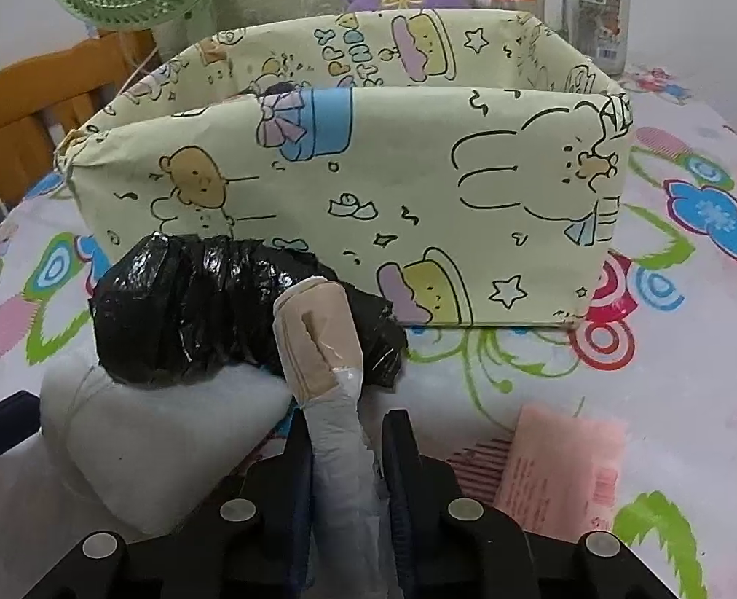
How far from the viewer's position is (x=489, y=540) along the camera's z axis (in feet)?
0.220

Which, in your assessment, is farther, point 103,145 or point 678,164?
point 678,164

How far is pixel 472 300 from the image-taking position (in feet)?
0.534

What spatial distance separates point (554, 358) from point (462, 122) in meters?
0.099

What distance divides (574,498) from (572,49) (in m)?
0.160

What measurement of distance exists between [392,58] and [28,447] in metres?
0.277

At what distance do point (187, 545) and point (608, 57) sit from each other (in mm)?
519

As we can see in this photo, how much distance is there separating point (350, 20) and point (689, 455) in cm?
26.6

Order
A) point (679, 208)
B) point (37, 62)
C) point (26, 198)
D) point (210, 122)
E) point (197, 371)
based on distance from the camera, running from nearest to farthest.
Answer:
1. point (210, 122)
2. point (197, 371)
3. point (679, 208)
4. point (26, 198)
5. point (37, 62)

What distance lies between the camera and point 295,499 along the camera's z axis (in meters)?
0.080

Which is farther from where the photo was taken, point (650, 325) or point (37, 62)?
point (37, 62)

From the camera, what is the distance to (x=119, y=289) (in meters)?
0.128

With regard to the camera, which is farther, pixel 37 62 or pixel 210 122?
pixel 37 62

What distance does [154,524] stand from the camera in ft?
0.385

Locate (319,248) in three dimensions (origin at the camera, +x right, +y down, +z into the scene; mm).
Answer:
(-17, -17, 151)

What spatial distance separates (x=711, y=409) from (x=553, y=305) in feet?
0.266

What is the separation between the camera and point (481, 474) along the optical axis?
0.136m

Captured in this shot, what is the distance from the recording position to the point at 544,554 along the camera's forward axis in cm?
6.9

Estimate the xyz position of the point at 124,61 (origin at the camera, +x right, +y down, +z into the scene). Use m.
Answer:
(-0.362, -0.362, 0.534)

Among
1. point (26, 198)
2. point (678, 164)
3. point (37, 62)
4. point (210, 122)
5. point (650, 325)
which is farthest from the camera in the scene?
point (37, 62)

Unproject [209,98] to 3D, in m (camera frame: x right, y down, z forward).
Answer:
(-0.090, -0.117, 0.229)

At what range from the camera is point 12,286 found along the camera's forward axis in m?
0.246

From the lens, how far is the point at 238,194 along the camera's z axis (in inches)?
5.34
